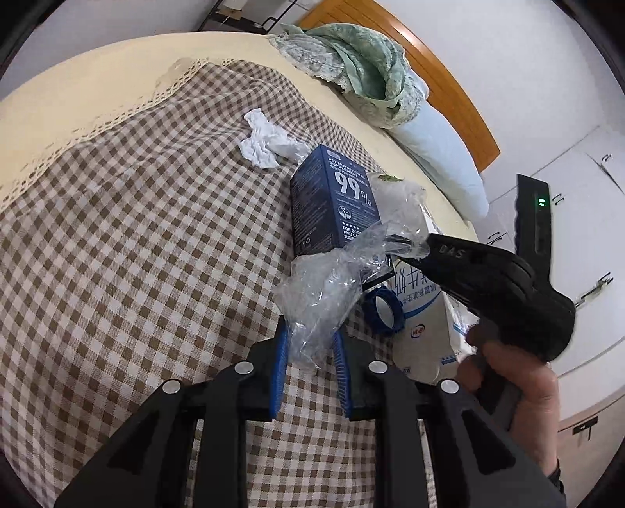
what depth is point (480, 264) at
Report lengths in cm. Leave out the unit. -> 10.6
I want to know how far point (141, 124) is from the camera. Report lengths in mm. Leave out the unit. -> 155
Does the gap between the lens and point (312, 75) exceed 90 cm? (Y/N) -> N
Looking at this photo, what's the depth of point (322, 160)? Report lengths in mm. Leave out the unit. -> 203
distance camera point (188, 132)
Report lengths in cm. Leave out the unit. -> 18.9
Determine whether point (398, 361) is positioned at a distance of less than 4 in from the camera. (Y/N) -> N
